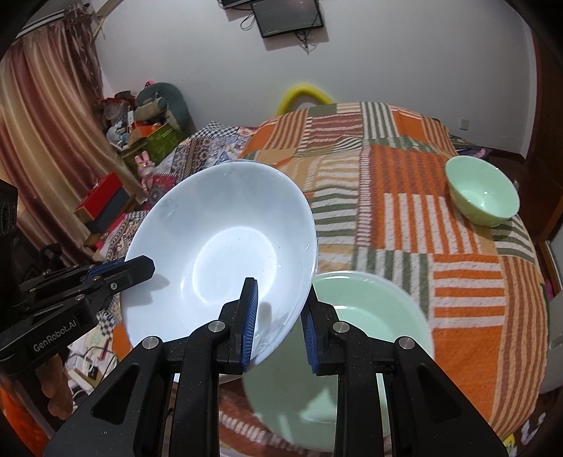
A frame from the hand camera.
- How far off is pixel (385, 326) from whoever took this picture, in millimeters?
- Roughly 188 mm.
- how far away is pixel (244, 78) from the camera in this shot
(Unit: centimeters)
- 124.2 cm or so.
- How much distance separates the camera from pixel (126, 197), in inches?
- It's 37.4 in away.
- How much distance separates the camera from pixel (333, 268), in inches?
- Approximately 10.0 in.
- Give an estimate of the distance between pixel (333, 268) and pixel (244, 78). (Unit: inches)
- Around 60.4 in, point to point.
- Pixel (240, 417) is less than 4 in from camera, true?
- No.
